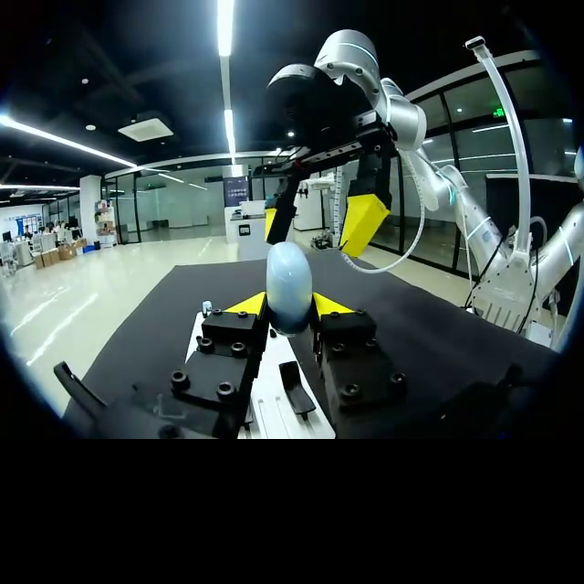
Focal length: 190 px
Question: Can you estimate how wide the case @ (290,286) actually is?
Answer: 2.4 cm

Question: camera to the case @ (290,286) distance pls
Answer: 9.4 cm

